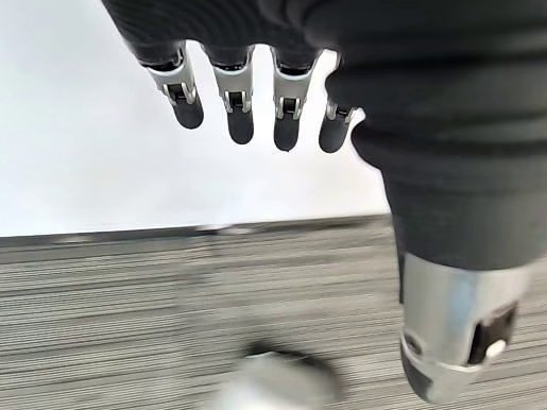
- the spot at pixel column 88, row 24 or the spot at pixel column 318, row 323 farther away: the spot at pixel column 318, row 323
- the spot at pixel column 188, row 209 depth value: 526 mm
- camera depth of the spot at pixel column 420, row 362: 81 mm
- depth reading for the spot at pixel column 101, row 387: 479 mm
